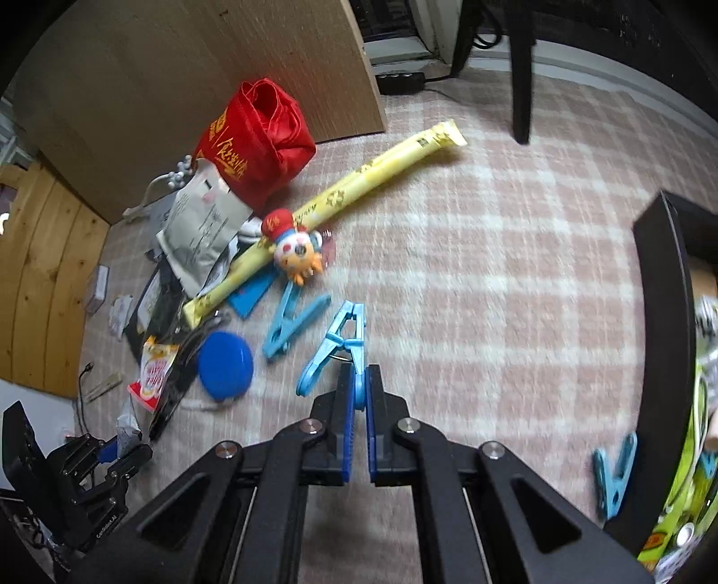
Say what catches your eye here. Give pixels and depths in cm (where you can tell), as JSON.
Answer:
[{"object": "black container", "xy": [663, 342]}, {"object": "clown toy", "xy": [296, 252], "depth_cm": 14.8}, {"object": "blue clothes peg", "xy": [341, 346]}, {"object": "red bag", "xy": [256, 139], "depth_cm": 14.8}, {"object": "yellow stick pack", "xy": [341, 198], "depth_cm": 16.6}]

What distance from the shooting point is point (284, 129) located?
152 millimetres

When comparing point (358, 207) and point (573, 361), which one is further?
point (358, 207)

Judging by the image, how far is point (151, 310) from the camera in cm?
20.3

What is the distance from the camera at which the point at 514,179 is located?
162 mm

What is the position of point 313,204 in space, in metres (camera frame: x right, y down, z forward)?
(-0.030, -0.061, 0.168)

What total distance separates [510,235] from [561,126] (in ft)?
0.448

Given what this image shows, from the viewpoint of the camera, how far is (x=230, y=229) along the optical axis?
0.544 feet

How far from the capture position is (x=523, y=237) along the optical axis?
0.497ft

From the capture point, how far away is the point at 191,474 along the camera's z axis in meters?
0.054

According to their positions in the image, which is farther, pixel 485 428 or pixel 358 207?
pixel 358 207

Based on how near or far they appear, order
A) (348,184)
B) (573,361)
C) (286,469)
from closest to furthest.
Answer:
1. (286,469)
2. (573,361)
3. (348,184)

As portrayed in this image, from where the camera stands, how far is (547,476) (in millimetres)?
110

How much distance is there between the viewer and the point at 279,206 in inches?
8.36

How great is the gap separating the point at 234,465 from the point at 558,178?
9.59 inches

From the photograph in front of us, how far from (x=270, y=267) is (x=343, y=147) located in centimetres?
11.7

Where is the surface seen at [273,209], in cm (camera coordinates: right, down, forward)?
(-7.2, -7.5, 21.3)

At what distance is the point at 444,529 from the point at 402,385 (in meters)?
0.114
